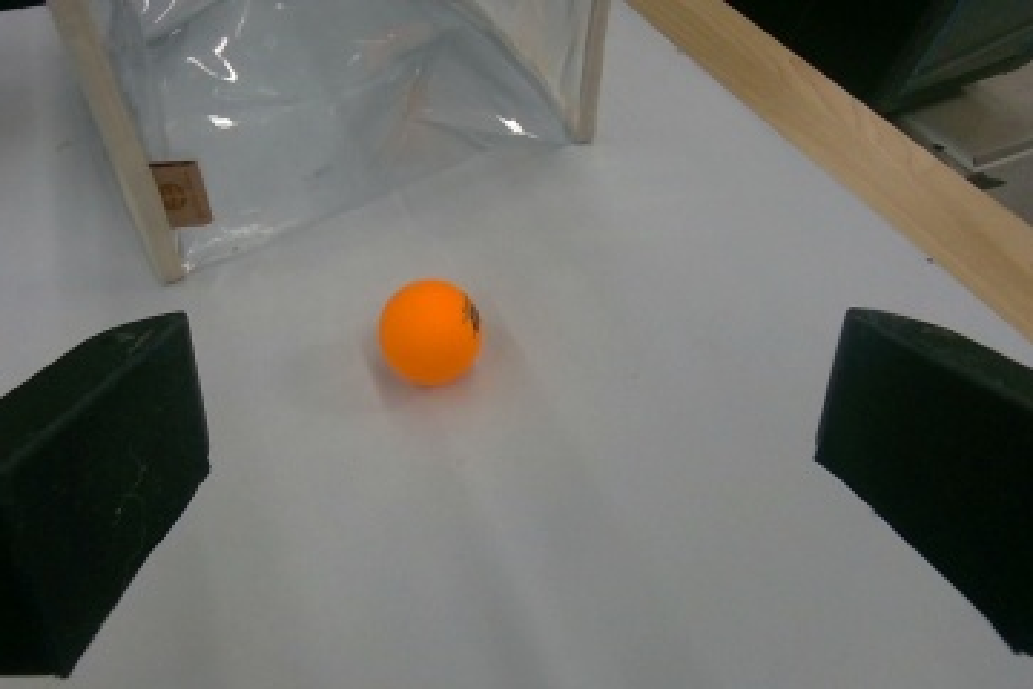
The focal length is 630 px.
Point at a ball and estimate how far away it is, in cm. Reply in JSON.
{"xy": [431, 334], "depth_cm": 22.8}
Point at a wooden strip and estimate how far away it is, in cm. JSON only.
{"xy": [893, 173], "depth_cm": 36.2}
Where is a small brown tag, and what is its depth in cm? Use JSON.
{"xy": [179, 190], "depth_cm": 24.9}
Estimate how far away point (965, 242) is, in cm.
32.9
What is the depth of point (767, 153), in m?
0.340
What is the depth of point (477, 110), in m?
0.356
